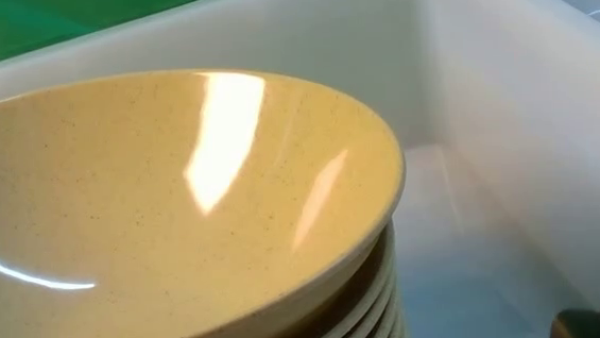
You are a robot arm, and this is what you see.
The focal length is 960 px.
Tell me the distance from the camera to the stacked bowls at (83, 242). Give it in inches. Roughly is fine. That's 17 inches.
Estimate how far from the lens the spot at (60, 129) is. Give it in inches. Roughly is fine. The depth is 17 inches.
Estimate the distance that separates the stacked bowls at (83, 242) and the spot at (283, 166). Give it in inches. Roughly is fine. 4 inches or so.
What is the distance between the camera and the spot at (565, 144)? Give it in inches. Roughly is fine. 19 inches, roughly.
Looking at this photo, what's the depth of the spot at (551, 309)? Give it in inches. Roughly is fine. 21 inches.
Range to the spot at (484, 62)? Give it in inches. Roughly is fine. It's about 23 inches away.
